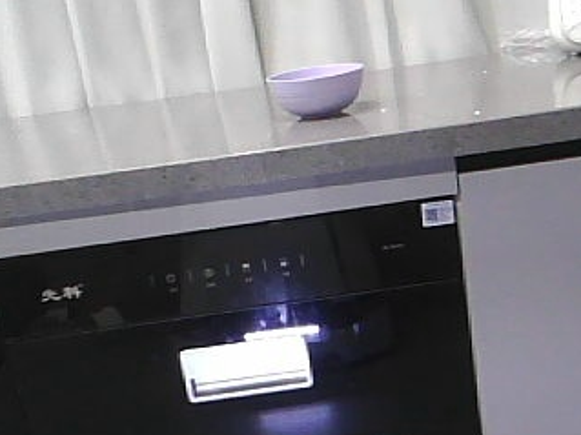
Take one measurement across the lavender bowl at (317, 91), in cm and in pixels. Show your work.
True size ≈ 11.4 cm
Opposite edges: (275, 98), (359, 85)
Apparent size = √((359 - 275)² + (98 - 85)²) = 85 px
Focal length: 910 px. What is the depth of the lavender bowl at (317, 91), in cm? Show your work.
Depth = focal length · true size / apparent size = 910 · 11.4 / 85 = 122.0 cm
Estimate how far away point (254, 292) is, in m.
1.147
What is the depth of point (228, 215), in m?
1.107
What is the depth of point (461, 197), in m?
1.112
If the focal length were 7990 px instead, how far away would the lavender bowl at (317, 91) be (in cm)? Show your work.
Depth = focal length · true size / apparent size = 7990 · 11.4 / 85 = 1071.6 cm
